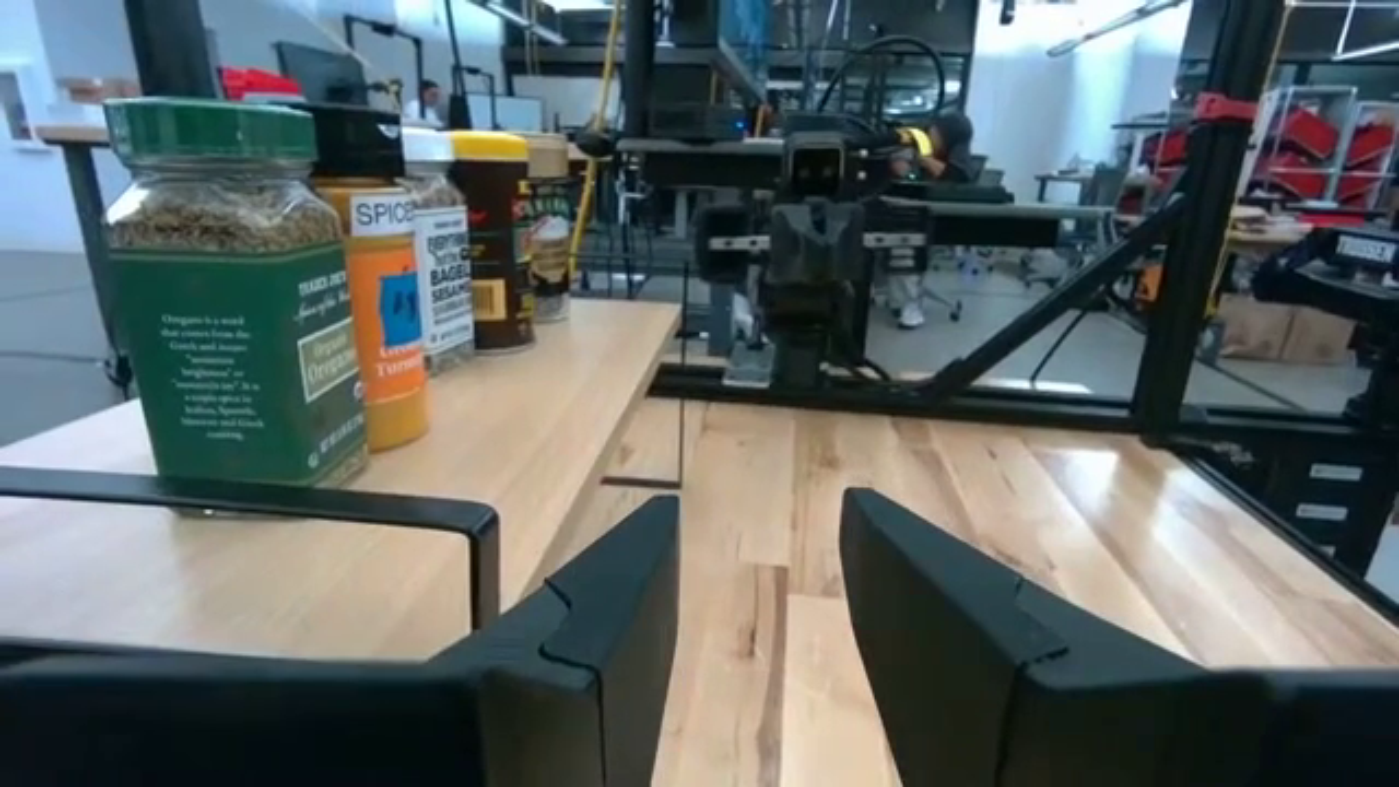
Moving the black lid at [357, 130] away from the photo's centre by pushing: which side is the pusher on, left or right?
Right.
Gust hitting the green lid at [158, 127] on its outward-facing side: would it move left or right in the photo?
Right.
